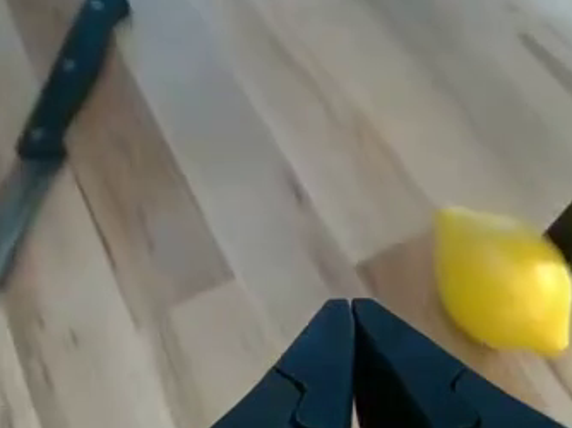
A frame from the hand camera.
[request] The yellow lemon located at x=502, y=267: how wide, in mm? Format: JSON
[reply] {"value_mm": 44}
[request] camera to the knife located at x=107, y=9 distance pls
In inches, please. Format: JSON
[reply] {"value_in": 11.0}
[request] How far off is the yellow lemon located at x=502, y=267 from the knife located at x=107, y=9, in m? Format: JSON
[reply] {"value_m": 0.228}
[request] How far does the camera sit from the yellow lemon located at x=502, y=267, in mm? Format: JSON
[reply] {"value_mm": 183}
